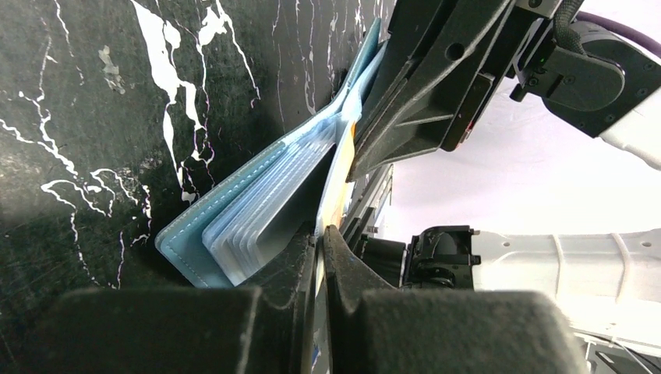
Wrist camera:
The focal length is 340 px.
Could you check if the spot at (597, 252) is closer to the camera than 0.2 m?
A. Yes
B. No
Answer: B
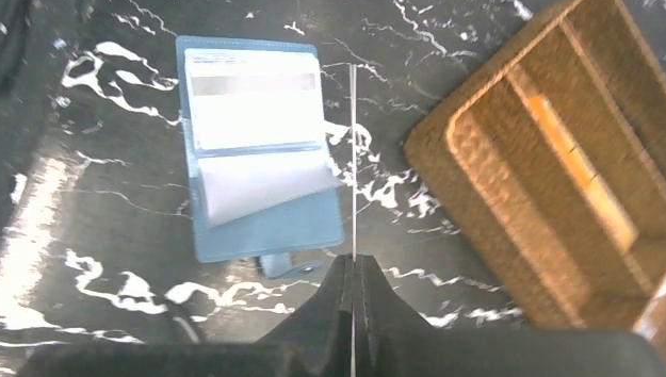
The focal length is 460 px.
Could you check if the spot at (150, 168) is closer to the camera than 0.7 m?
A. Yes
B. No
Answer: A
